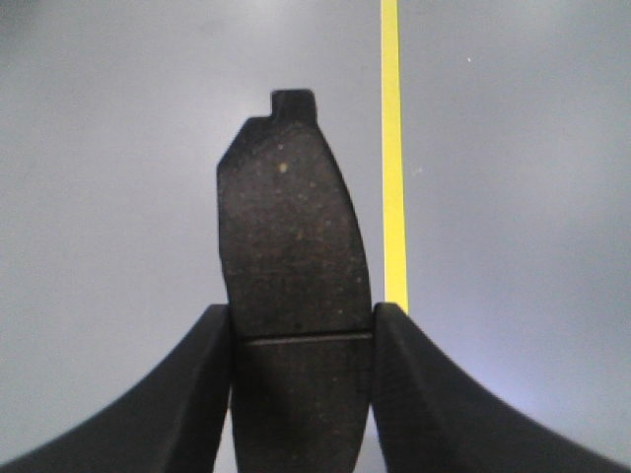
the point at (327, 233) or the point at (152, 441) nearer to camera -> The point at (152, 441).
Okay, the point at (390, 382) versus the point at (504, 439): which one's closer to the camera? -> The point at (504, 439).
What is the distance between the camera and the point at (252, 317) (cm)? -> 10.9 cm.
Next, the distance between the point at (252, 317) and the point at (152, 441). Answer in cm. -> 4.6 cm.
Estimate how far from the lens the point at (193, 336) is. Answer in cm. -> 9.9 cm.
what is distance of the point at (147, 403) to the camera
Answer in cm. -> 7.5 cm.
